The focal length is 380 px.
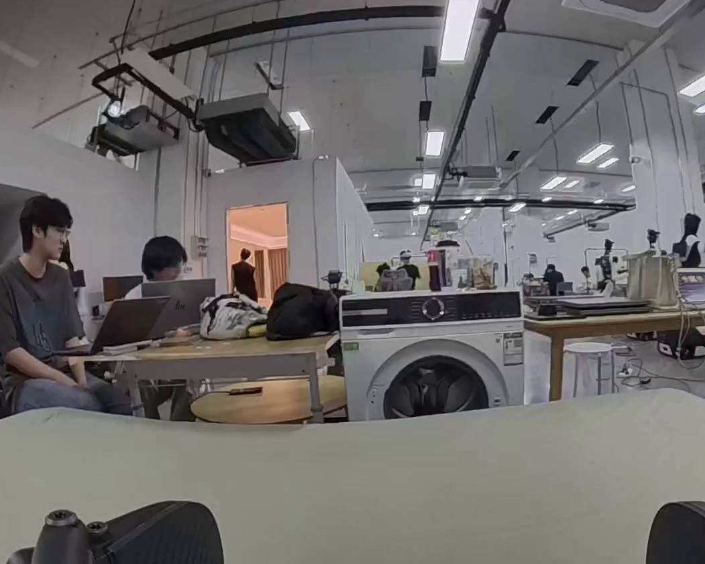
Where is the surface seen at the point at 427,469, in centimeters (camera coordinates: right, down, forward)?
(11.5, 30.8, 56.7)

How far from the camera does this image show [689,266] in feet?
9.12

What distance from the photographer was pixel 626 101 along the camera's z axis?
508.8 cm

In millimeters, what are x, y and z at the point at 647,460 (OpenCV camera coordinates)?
(464, 285, 434)

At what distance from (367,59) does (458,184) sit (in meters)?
3.45

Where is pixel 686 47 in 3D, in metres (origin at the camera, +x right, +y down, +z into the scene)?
(5.426, -4.422, 4.028)

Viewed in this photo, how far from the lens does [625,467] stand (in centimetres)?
43.5

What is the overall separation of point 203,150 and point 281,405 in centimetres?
601.7

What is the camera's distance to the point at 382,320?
116.2cm

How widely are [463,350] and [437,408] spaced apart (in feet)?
0.72

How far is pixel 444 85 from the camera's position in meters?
7.27

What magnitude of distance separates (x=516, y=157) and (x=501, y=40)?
3.44 metres

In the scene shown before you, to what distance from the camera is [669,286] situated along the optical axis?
103.7 cm

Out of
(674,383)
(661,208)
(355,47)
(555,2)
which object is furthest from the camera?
(355,47)

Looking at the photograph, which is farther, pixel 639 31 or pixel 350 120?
pixel 350 120

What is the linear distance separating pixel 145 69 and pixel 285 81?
3.89 metres

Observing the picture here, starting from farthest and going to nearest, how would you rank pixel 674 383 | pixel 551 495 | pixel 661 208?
1. pixel 661 208
2. pixel 674 383
3. pixel 551 495

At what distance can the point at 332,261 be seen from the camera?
626.7 centimetres

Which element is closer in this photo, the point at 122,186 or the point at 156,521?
the point at 156,521

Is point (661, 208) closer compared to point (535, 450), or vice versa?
point (535, 450)

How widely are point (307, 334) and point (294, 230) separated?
17.287ft

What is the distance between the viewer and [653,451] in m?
0.46

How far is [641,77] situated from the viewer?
4.67 m
